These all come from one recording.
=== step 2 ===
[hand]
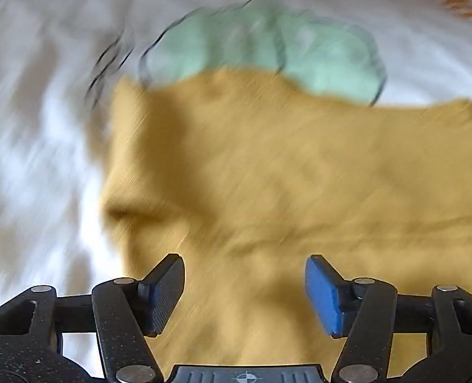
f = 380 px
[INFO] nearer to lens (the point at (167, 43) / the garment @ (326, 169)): the garment @ (326, 169)
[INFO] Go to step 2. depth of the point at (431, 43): 39.7 cm
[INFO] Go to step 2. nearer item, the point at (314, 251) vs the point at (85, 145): the point at (314, 251)
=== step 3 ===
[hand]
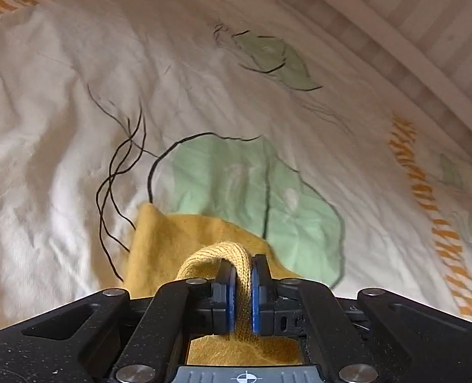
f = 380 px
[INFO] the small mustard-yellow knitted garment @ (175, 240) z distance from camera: 29.9 cm
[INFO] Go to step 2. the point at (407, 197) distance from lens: 22.6 cm
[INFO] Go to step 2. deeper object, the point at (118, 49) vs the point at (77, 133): the point at (118, 49)
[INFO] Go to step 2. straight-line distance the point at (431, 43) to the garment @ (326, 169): 29.9 cm
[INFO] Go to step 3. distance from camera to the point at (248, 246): 33.9 cm
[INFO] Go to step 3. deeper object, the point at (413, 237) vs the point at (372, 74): the point at (372, 74)
